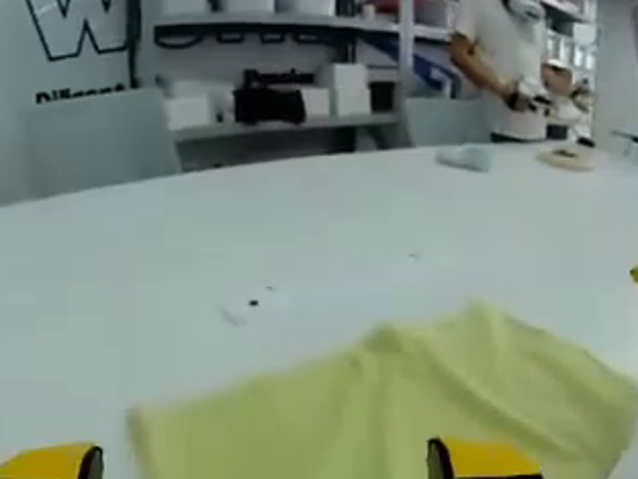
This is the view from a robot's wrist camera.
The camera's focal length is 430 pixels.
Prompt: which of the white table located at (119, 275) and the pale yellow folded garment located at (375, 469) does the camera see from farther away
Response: the white table

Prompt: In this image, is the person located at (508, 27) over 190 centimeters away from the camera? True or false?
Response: false

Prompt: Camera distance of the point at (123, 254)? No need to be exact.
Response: 53 centimeters

